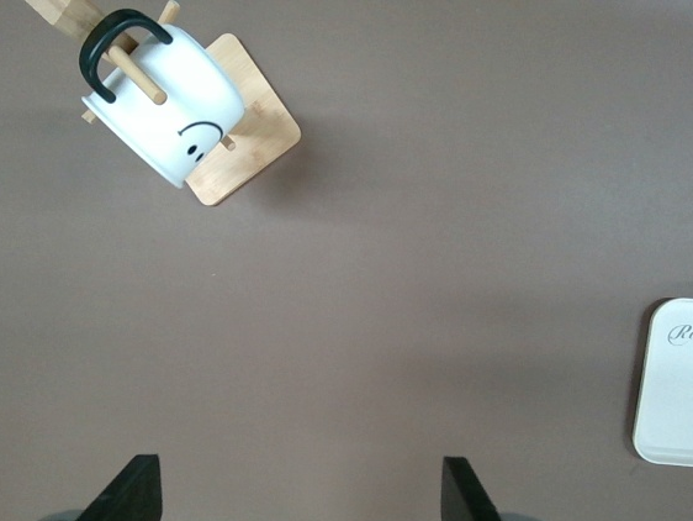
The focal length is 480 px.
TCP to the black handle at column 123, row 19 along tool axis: 16 cm
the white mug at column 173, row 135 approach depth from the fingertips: 19 cm
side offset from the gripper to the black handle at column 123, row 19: 12 cm left
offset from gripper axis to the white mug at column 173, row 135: 10 cm left, then 16 cm up
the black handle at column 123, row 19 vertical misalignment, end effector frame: 23 cm up
